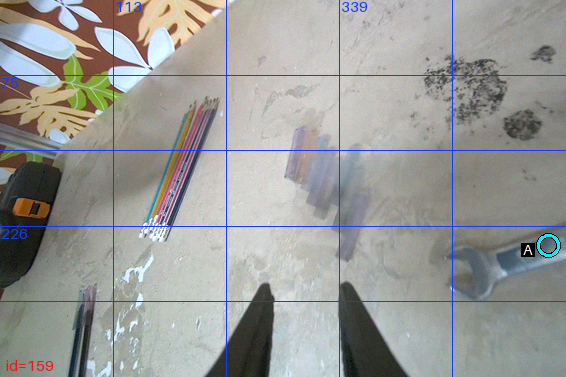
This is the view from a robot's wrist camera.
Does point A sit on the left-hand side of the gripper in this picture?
no

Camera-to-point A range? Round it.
around 13 cm

